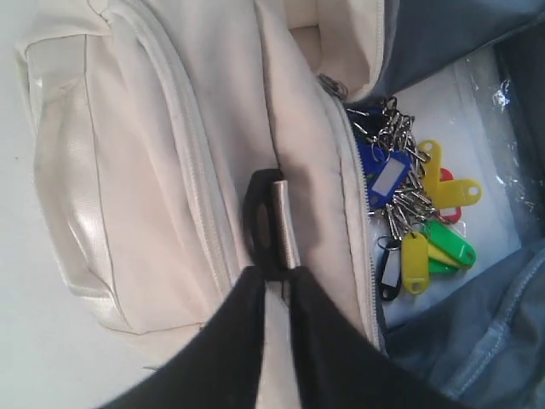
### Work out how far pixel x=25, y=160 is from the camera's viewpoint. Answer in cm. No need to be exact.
31cm

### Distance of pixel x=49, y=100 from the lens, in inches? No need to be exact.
11in

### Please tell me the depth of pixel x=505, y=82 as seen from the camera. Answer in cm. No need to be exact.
39cm

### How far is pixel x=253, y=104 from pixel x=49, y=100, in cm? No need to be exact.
17cm

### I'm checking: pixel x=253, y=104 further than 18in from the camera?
nope

